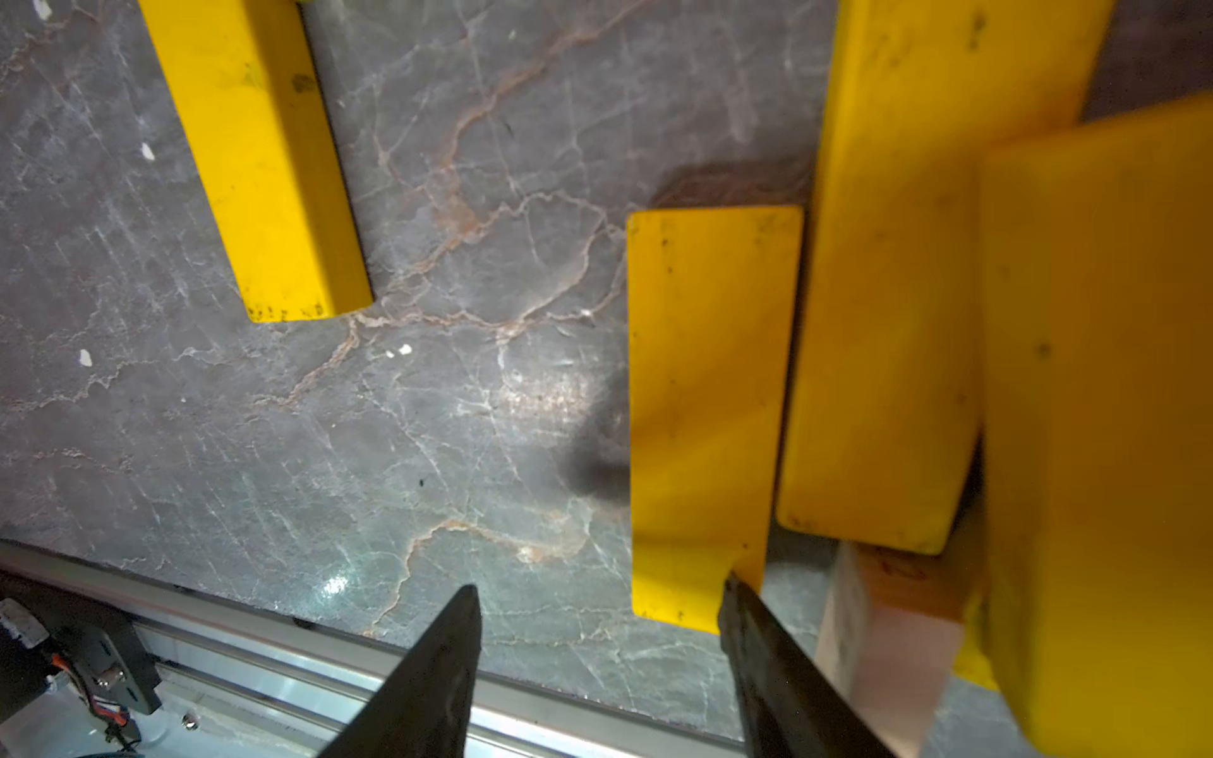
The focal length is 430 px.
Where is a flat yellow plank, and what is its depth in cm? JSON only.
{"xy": [708, 407], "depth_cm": 8.1}
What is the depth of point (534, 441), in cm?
11.7
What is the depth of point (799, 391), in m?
0.075
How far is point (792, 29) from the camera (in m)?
0.073
